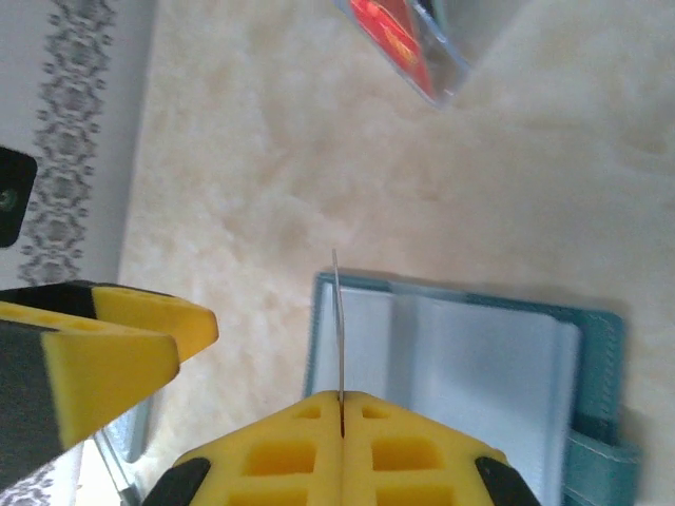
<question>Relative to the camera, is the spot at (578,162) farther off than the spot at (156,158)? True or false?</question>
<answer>False</answer>
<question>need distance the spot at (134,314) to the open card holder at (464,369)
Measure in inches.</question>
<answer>~6.0 inches</answer>
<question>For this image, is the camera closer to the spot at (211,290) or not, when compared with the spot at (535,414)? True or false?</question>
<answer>False</answer>
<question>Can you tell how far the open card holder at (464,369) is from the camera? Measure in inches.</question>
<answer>~6.6 inches</answer>
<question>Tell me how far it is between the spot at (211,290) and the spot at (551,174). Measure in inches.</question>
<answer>~11.2 inches</answer>
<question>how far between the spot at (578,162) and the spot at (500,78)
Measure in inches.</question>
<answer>~2.1 inches</answer>
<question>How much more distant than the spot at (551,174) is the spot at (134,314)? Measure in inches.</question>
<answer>~1.5 inches</answer>
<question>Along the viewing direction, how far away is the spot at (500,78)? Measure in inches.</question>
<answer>~7.0 inches</answer>
